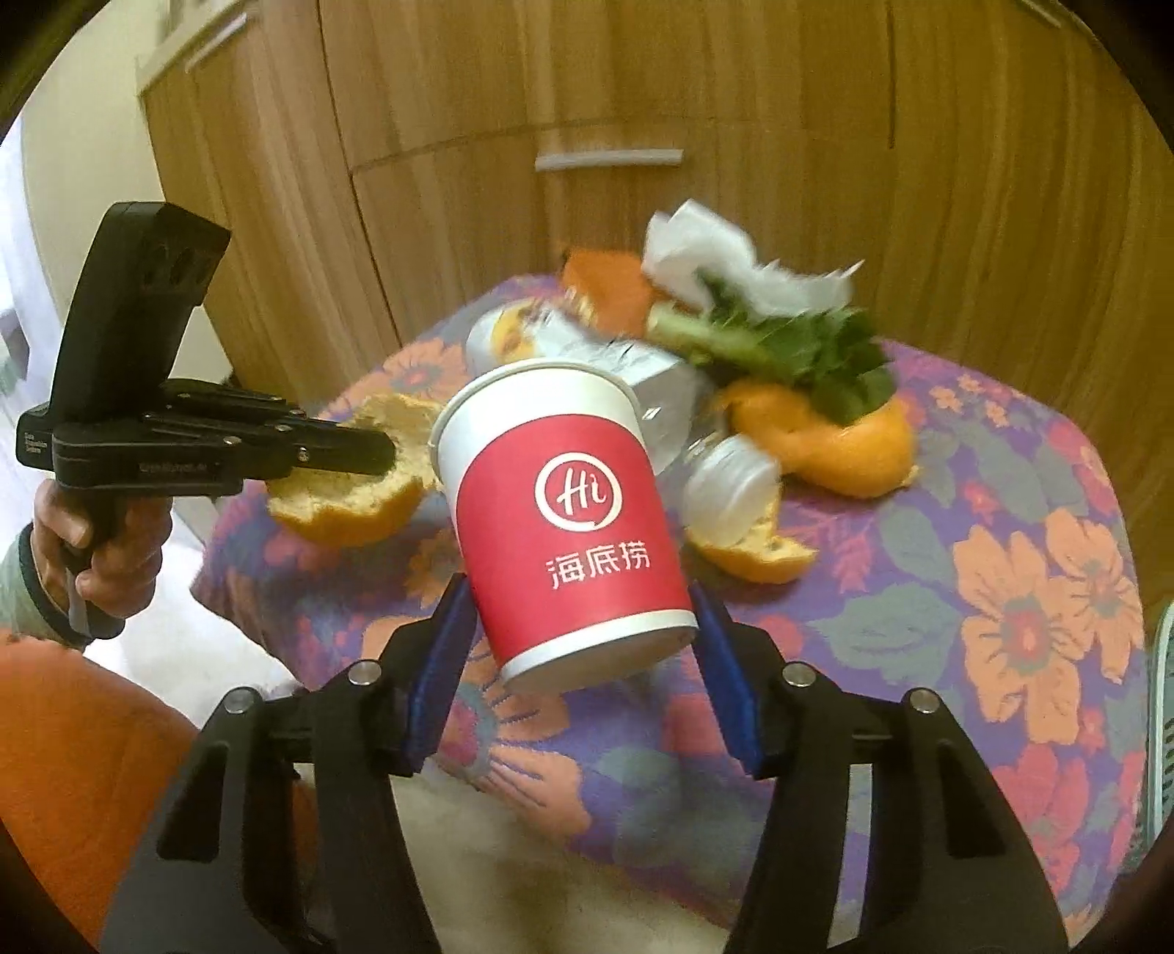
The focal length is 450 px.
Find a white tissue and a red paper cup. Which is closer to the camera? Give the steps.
White tissue: pixel (690, 240), depth ≈ 18.5 cm
Red paper cup: pixel (540, 459), depth ≈ 10.7 cm
Depths: 10.7 < 18.5
Closer to the camera: red paper cup
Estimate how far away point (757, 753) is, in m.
0.06
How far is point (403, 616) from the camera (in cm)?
17.7
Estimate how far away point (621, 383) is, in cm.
12.9
